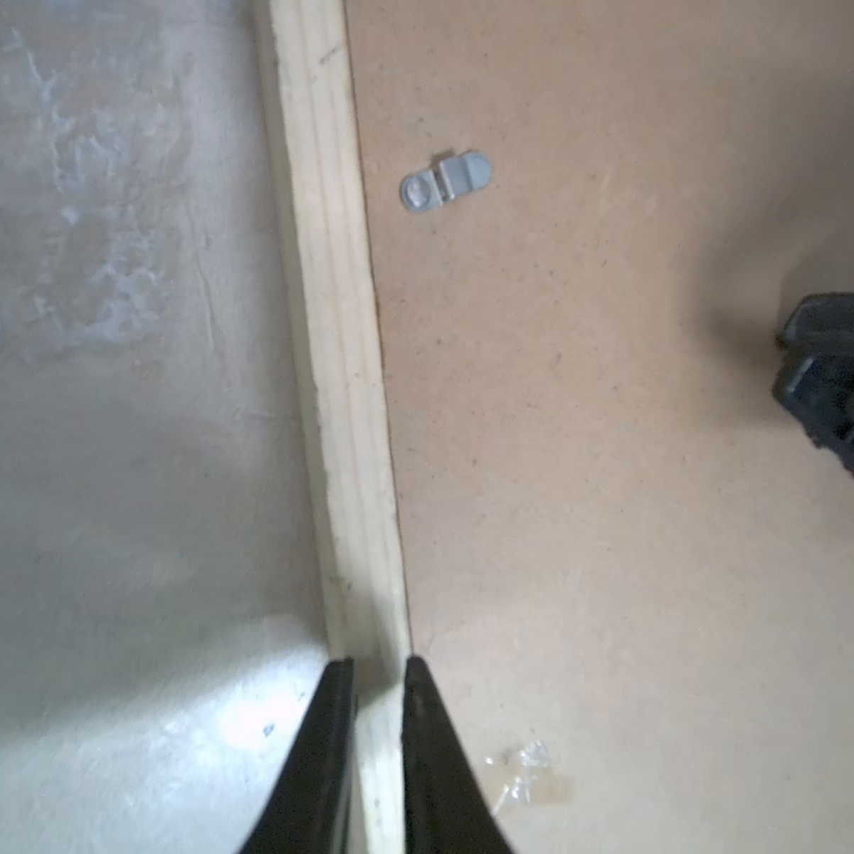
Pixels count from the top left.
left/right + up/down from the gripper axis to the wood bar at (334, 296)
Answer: 0.3 inches to the left and 2.5 inches up
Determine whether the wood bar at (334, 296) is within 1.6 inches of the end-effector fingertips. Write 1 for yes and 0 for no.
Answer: 0
